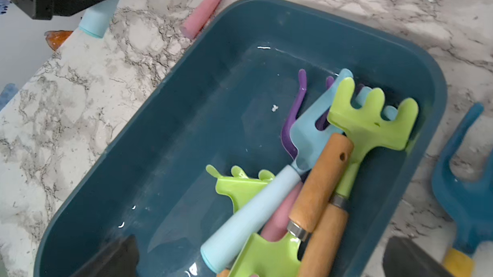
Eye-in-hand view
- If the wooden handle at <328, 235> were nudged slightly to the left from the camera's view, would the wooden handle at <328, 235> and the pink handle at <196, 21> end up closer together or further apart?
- Closer together.
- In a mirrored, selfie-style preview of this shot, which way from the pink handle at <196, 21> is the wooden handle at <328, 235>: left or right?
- Left.
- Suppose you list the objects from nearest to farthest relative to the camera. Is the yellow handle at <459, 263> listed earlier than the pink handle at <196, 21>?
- Yes.
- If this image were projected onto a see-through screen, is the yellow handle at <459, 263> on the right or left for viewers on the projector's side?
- Right.
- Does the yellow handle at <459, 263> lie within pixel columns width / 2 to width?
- Yes.
